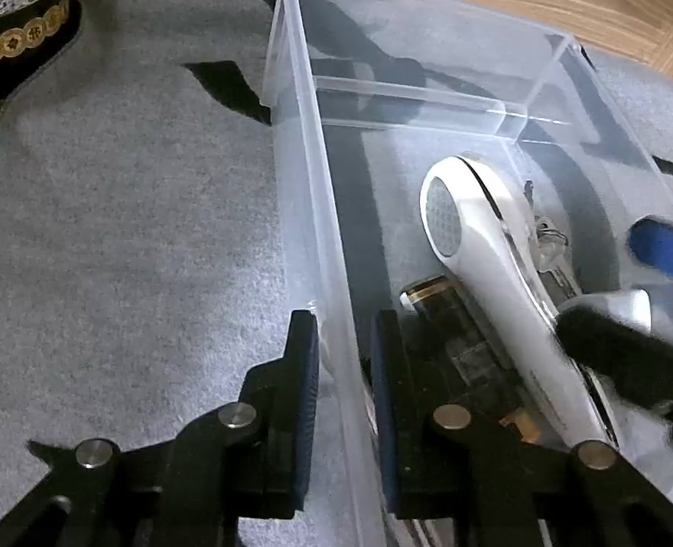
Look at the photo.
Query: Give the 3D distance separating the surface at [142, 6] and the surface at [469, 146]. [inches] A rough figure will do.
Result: From the surface at [142, 6] to the surface at [469, 146] it is 8 in.
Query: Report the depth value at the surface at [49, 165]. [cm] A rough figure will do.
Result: The estimated depth of the surface at [49, 165] from the camera is 18 cm.
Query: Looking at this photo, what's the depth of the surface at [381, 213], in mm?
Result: The depth of the surface at [381, 213] is 214 mm.
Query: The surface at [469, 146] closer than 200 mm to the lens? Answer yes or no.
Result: No.
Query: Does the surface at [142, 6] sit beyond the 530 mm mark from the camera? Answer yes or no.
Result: No.
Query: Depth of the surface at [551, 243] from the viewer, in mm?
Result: The camera sees the surface at [551, 243] at a depth of 204 mm.
